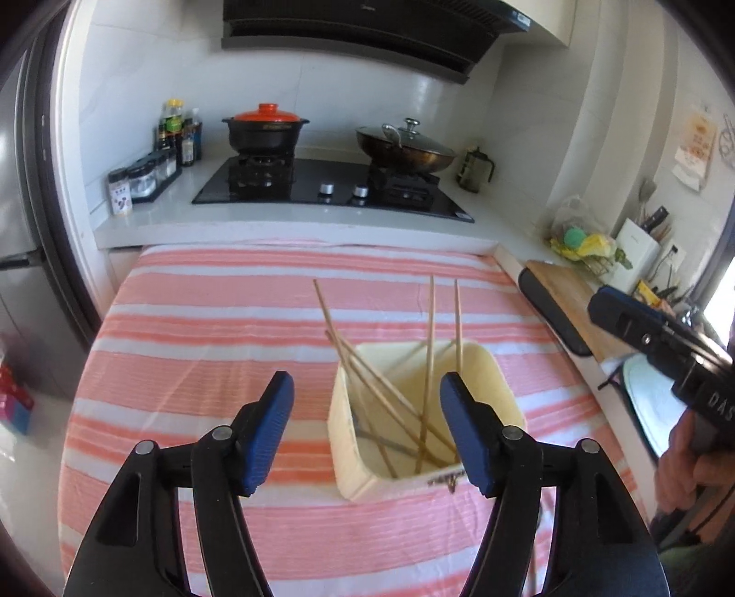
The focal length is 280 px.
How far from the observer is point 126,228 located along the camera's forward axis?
0.438 m

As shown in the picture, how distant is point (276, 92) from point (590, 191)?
1.156 m

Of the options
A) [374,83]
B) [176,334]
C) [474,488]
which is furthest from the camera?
[374,83]

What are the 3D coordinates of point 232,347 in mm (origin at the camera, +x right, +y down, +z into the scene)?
(-182, 60, 356)

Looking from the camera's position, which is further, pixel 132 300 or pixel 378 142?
pixel 378 142

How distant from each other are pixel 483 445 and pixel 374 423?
26.1 centimetres

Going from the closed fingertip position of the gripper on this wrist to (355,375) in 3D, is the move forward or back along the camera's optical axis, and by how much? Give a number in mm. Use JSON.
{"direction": "forward", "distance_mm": 120}

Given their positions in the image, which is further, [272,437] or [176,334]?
[176,334]

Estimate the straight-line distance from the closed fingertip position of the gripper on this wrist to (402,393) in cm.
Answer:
16.6

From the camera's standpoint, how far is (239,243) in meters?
0.535

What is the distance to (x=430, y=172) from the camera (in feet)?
2.468

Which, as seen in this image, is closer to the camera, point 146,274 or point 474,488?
point 474,488

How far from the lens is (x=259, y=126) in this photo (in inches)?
22.64

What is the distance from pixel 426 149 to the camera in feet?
2.161

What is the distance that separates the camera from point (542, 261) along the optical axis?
2.020 feet

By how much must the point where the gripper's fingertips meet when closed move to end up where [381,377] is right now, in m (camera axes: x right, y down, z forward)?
(0.016, 0.034, 0.130)

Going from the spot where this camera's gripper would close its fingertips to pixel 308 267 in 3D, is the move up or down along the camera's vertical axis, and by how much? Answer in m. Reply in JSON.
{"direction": "up", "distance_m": 0.102}

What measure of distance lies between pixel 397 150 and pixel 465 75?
529 mm

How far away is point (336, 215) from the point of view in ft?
1.954

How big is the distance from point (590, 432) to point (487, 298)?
355 millimetres

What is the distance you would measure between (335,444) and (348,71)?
1.093 meters

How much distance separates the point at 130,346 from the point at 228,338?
162mm

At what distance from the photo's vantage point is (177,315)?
37.0cm

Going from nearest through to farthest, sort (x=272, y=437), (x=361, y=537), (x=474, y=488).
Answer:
(x=272, y=437) < (x=361, y=537) < (x=474, y=488)

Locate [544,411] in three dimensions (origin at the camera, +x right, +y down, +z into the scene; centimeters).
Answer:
(29.0, 17.4, 36.6)

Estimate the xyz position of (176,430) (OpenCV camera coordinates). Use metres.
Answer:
(-0.217, 0.146, 0.248)

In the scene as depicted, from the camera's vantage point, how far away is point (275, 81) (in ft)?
2.395
